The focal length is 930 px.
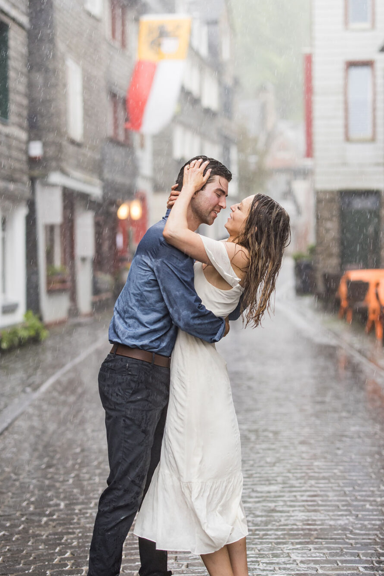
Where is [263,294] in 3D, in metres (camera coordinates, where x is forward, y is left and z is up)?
(3.70, -0.29, -0.03)

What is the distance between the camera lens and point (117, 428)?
11.7 ft

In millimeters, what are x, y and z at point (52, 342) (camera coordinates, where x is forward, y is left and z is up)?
(16197, 2435, -946)

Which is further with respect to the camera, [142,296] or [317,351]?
[317,351]

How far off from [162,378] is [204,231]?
42048mm

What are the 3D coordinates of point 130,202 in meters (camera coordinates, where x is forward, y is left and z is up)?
(28.13, 1.86, 2.59)

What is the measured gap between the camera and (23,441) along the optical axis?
7.61 m

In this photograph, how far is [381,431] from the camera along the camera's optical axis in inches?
308

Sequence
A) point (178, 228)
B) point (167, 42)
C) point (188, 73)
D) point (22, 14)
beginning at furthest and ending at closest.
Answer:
1. point (188, 73)
2. point (167, 42)
3. point (22, 14)
4. point (178, 228)

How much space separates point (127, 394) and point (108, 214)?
79.4ft

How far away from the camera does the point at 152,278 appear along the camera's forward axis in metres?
3.58

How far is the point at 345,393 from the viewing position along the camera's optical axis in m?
9.91

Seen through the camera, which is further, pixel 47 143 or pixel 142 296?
pixel 47 143

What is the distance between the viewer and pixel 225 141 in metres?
52.1

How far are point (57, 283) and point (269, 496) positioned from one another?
1496 centimetres

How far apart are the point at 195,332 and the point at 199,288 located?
0.70 feet

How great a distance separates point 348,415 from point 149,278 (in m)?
5.44

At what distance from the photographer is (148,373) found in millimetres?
3576

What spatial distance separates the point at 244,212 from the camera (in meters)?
3.68

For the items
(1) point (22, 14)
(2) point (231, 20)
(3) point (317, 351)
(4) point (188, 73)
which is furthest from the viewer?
(2) point (231, 20)

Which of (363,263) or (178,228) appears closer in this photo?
(178,228)

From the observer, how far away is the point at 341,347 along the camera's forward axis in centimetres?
1463

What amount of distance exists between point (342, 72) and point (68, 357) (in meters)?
16.3
